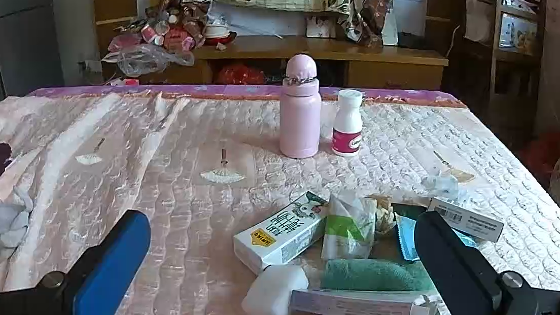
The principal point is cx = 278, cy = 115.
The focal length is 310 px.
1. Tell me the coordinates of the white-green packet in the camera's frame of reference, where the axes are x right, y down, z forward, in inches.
[2.9, 4.3, 12.5]
